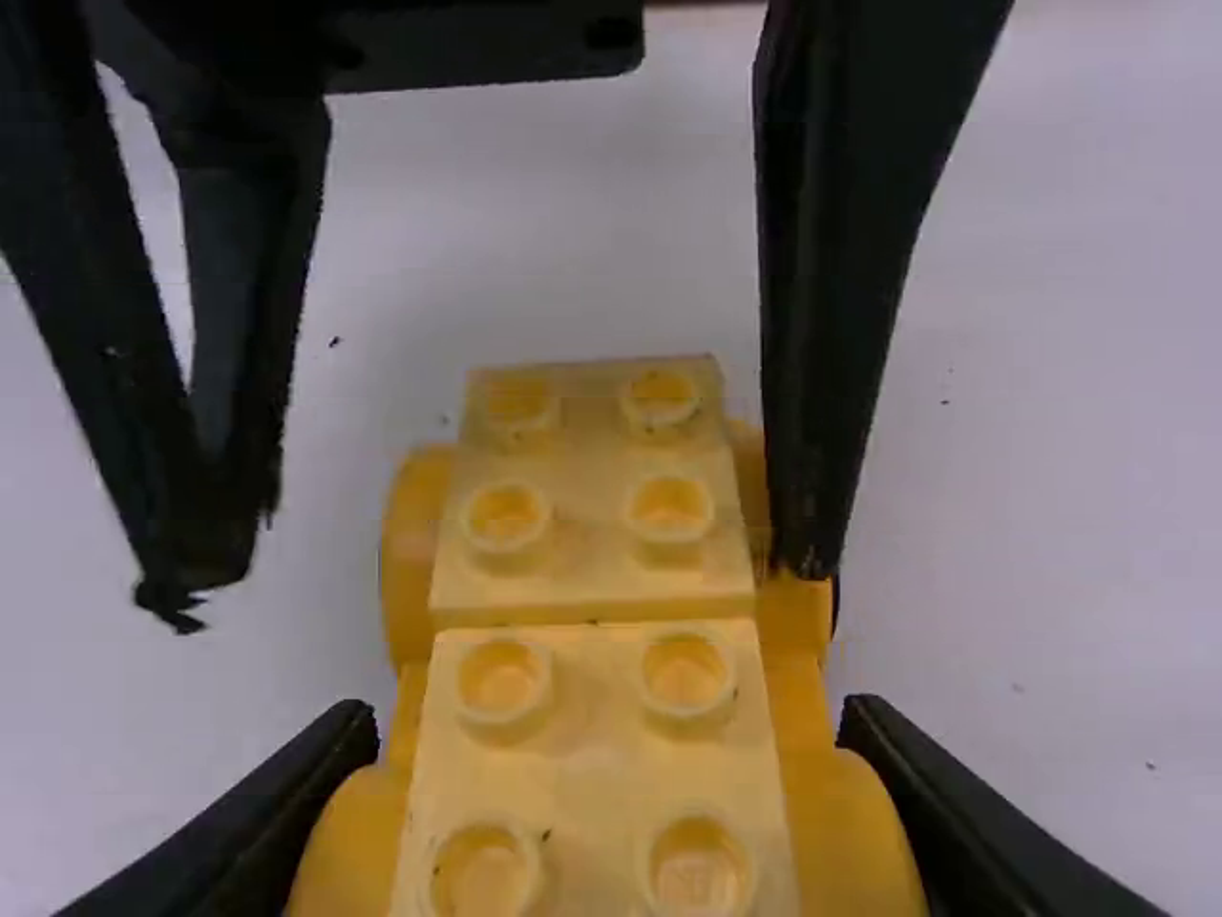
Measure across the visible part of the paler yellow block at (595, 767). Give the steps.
True size ≈ 3.2 cm
Edge pixels: (413, 767), (778, 767)
Size in the image = 778 - 413 = 365 px
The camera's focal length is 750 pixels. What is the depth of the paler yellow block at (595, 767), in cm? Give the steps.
Distance from the camera = focal length × true size / size in the image = 750 × 3.2 / 365 = 6.6 cm
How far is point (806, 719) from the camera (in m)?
0.083
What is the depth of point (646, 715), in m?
0.067
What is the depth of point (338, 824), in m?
0.064
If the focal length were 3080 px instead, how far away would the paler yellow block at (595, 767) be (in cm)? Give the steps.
Distance from the camera = focal length × true size / size in the image = 3080 × 3.2 / 365 = 27.0 cm
